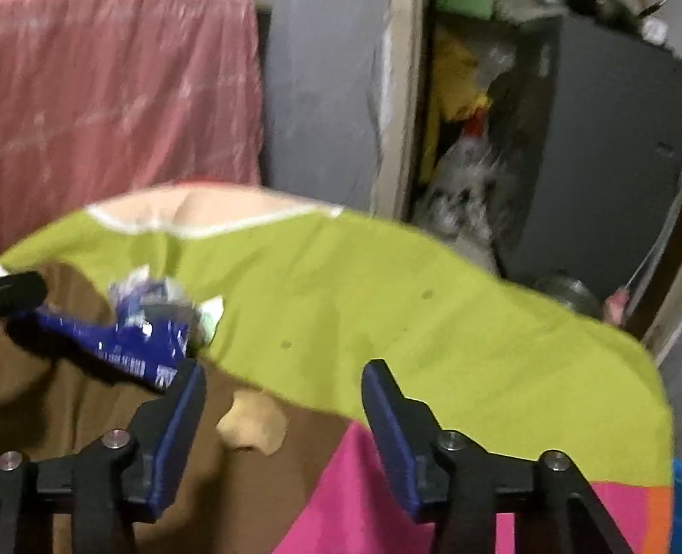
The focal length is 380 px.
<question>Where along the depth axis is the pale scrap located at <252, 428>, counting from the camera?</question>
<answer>Around 0.155 metres.</answer>
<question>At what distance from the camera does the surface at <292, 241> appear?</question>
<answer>Around 0.283 metres.</answer>
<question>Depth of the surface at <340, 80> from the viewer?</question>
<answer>Around 0.577 metres.</answer>
